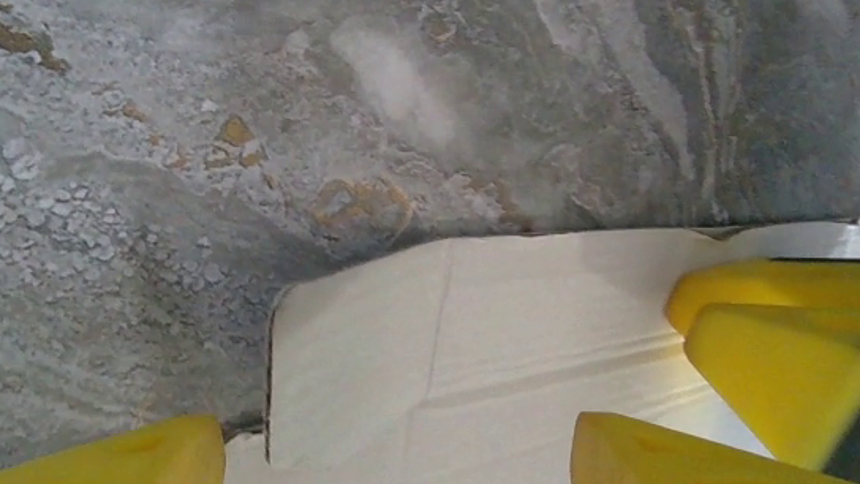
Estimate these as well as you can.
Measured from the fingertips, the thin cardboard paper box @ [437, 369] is 22 millimeters away.
